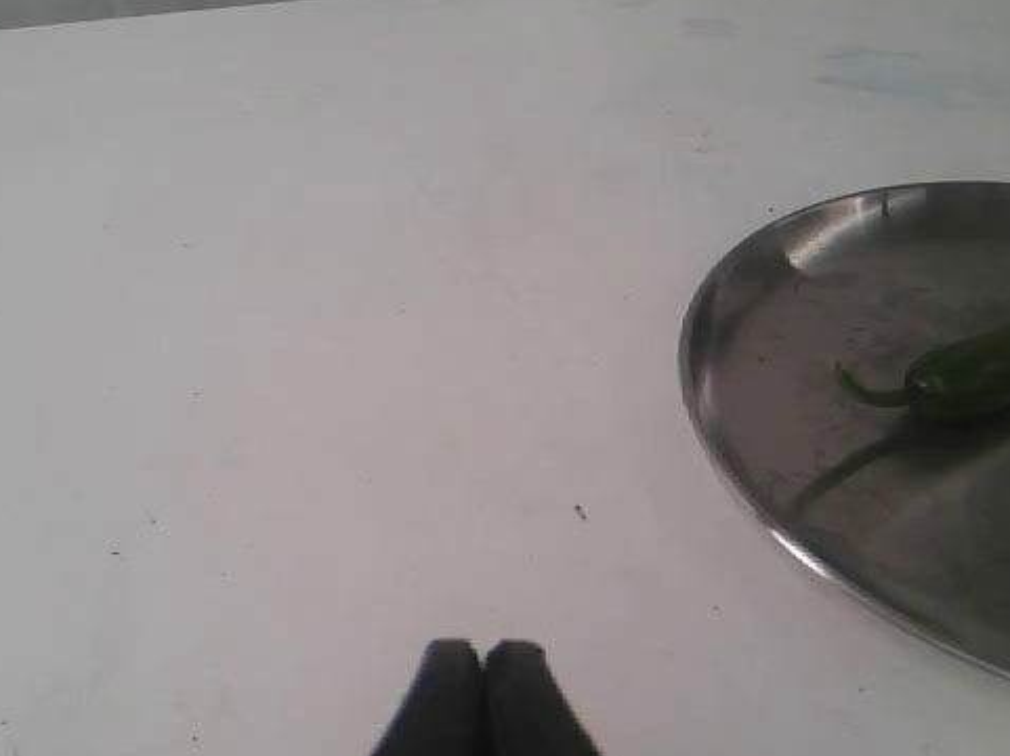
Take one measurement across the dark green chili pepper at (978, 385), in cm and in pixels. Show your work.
Physical span ≈ 2.5 cm
Edges: (965, 339), (986, 413)
Span in pixels = sqrt((986 - 965)^2 + (413 - 339)^2) = 77 px
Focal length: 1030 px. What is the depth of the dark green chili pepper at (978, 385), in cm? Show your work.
Depth = focal length * physical span / span in pixels = 1030 * 2.5 / 77 = 33.4 cm
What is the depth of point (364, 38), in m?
0.631
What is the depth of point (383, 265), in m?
0.426
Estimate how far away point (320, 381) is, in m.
0.366
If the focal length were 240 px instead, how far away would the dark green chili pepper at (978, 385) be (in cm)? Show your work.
Depth = focal length * physical span / span in pixels = 240 * 2.5 / 77 = 7.8 cm
